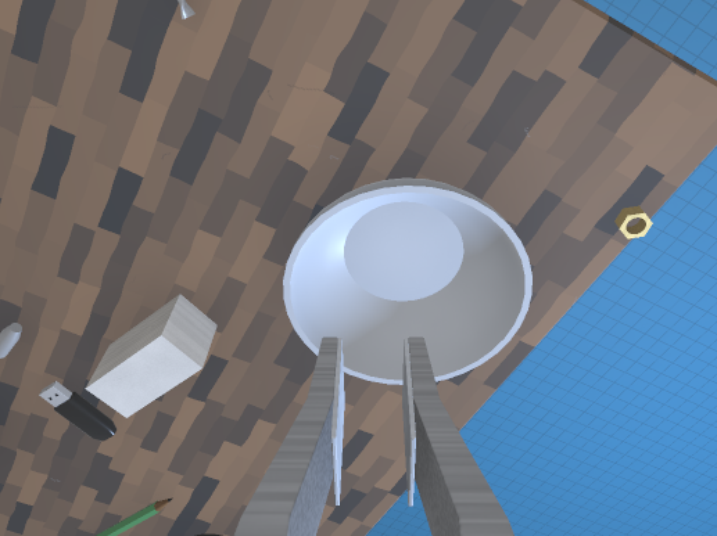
Prompt: If the hand keeps moving straight where it points, how far until the fingertips are level with the nut?
(1) 6.4 cm (2) 12.2 cm
Response: 2

Prompt: If the hand keeps moving straight where it points, how far until the fingertips are level with the plug?
(1) 5.7 cm (2) 11.7 cm
Response: 2

Prompt: If the hand keeps moving straight where it points, how far until the fingertips are level with the USB stick?
(1) 20.9 cm (2) 64.6 cm (3) 11.9 cm (4) 36.7 cm
Response: 3

Prompt: If the hand keeps moving straight where it points, how far until the fingertips are level with the block?
(1) 16.9 cm (2) 9.5 cm (3) 3.0 cm (4) 5.4 cm
Response: 2

Prompt: If the hand keeps moving straight where it points, how far until the fingertips are level with the pencil?
(1) 6.9 cm (2) 21.2 cm (3) 12.1 cm
Response: 3

